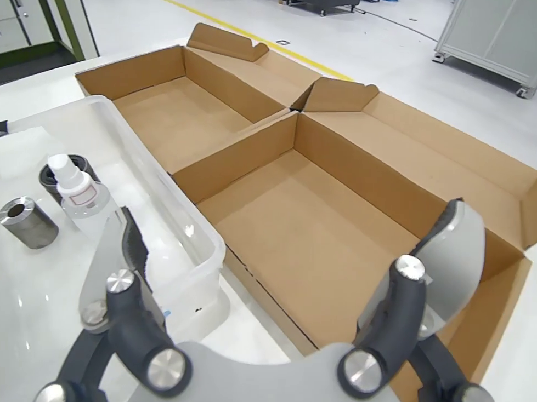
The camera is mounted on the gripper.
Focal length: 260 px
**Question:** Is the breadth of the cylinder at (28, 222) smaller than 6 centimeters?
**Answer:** yes

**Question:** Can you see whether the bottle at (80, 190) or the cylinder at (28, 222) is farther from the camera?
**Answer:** the cylinder

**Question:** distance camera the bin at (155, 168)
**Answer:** around 26 centimeters

